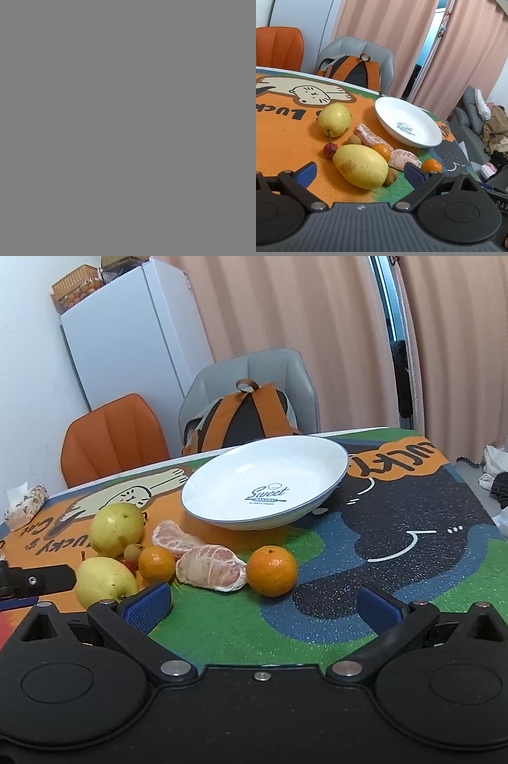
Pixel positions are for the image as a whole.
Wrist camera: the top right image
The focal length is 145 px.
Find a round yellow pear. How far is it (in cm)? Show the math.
Position in the image: (335, 120)
Edge pixels: (320, 128), (350, 113)
Size in the image = sqrt((350 - 320)^2 + (128 - 113)^2) = 34 px
Physical size: about 6.3 cm
Depth = focal length * physical size / size in the image = 145 * 6.3 / 34 = 26.9 cm
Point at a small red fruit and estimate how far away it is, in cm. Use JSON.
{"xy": [329, 150], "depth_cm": 22.6}
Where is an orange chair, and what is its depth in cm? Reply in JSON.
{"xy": [273, 48], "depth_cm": 76.9}
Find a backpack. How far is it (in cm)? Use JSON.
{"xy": [354, 72], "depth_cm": 72.4}
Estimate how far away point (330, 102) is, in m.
0.38
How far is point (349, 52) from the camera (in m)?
0.80
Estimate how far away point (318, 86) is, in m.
0.43
